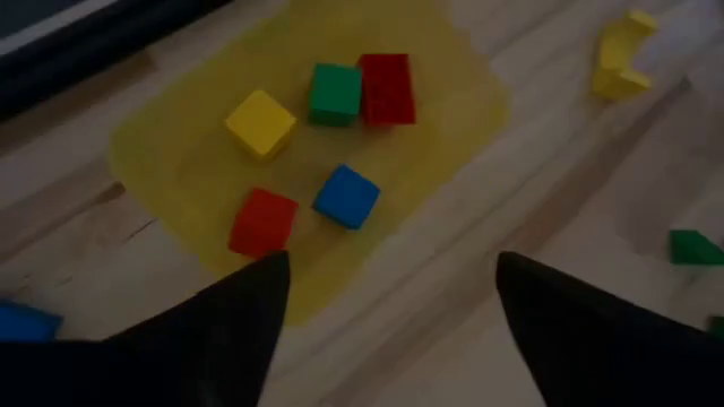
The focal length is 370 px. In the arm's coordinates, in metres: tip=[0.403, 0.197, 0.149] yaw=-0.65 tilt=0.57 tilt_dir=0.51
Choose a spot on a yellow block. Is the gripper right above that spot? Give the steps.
Yellow block: at (621, 62)
Where the gripper would land: (328, 269)
Gap right in the picture: about 0.235 m
Gap up in the picture: about 0.166 m
Picture right, in the arm's axes = (cos(yaw), sin(yaw)) = (cos(-0.65), sin(-0.65)) = (0.796, -0.605)
Picture up, in the arm's axes = (-sin(yaw), cos(yaw)) = (0.605, 0.796)
Move = gap right * picture right + gap up * picture up = 0.235 * (0.796, -0.605) + 0.166 * (0.605, 0.796) = (0.287, -0.010) m
Goal = tip + move = (0.403, 0.197) + (0.287, -0.010) = (0.690, 0.187) m
Length of the move = sqrt(0.287^2 + (-0.010)^2) = 0.287 m
Lined up (within 0.02 m)? 0.287 >= 0.02, so no
